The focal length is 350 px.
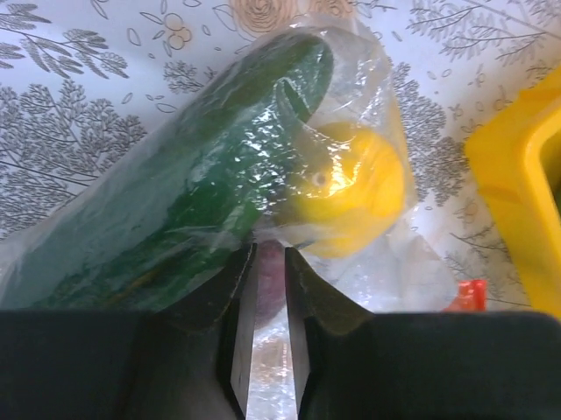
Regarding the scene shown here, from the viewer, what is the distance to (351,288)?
0.253 meters

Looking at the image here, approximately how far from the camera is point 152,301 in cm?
14.1

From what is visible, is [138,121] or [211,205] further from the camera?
[138,121]

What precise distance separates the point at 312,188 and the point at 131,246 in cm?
7.9

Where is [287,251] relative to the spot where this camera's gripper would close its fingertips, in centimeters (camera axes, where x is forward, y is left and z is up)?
(-1.3, -0.7, 0.3)

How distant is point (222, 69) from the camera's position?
0.644 feet

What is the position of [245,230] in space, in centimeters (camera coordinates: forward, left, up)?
(14.7, 1.2, -0.7)

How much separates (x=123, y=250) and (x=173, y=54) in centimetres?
11.4

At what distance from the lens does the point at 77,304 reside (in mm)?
140

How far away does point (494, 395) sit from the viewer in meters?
0.029

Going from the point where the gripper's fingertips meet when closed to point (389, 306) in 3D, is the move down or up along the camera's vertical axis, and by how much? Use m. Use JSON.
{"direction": "down", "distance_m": 0.054}

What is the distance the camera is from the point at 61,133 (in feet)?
0.600

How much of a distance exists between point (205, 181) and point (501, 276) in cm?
28.5

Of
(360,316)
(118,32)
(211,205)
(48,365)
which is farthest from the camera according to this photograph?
(118,32)

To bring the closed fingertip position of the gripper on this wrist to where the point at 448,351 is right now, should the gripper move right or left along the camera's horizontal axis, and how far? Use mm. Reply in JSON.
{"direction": "right", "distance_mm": 17}

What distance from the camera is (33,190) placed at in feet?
0.611

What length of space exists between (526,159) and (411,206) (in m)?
0.078

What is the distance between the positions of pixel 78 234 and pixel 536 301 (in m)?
0.357

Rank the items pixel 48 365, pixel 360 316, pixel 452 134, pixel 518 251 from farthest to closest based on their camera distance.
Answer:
1. pixel 518 251
2. pixel 452 134
3. pixel 360 316
4. pixel 48 365

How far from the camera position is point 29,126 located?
0.585 ft

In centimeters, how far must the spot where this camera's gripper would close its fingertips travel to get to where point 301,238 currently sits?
2.1

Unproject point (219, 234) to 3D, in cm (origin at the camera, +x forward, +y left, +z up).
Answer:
(14.2, 2.2, -0.9)

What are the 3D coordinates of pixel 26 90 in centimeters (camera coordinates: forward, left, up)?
(17.4, 12.7, 6.3)

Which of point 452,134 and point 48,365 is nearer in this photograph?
point 48,365

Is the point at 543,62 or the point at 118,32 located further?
the point at 543,62

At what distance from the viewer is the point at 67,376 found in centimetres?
3.0

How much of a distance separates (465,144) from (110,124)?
24.0 centimetres
